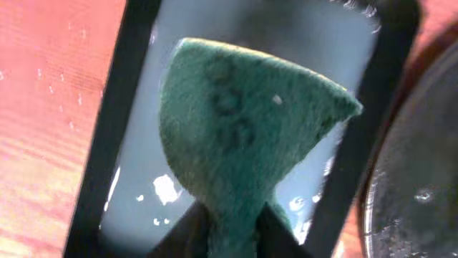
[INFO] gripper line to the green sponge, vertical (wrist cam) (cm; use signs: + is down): -4.0
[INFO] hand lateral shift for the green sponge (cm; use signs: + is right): 0.9
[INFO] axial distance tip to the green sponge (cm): 1.2
